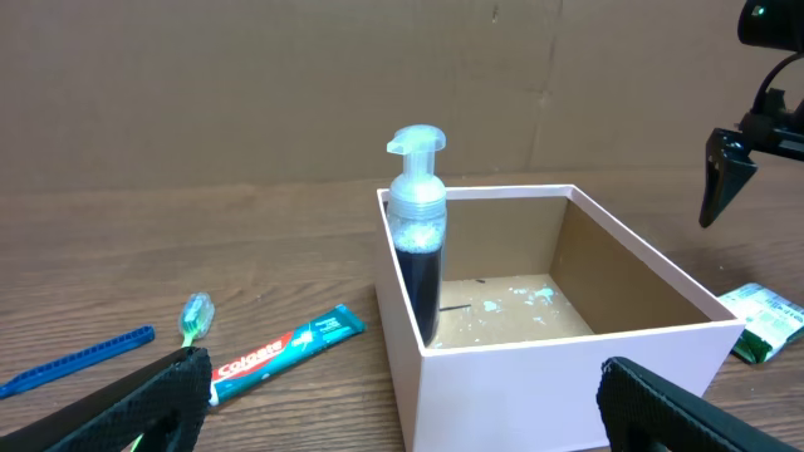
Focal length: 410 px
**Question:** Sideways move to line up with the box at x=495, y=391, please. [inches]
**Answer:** 1.9 to the right

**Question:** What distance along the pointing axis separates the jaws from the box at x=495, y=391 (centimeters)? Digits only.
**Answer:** 8.2

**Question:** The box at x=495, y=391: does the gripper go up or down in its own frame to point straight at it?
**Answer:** down

